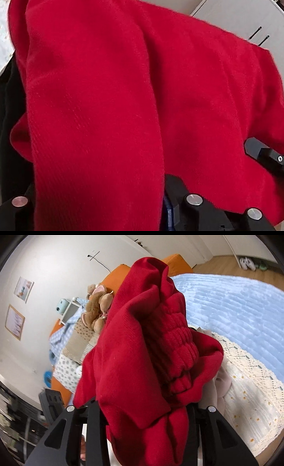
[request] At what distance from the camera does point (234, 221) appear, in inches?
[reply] approx. 3.0 in
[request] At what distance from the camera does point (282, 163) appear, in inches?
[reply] approx. 6.7 in
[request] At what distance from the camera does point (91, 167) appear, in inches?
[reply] approx. 2.7 in
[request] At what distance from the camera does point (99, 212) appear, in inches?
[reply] approx. 2.5 in
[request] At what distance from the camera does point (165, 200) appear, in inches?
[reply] approx. 3.3 in
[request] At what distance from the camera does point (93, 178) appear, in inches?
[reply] approx. 2.6 in
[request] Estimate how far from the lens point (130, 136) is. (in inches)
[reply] approx. 3.2 in
